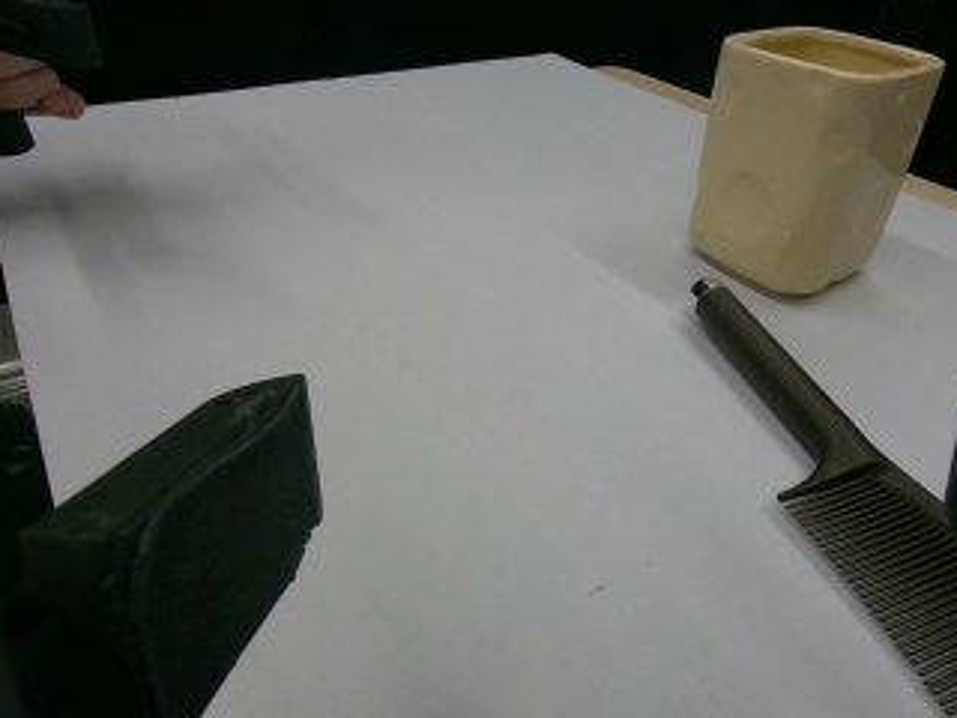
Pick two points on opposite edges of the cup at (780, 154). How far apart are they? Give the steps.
Physical size ≈ 9.3 cm
Edge pixels: (705, 136), (897, 184)
Size in pixels = sqrt((897 - 705)^2 + (184 - 136)^2) = 198 px
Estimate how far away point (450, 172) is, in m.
0.433
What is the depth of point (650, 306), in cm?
31.7
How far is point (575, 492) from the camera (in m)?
0.223
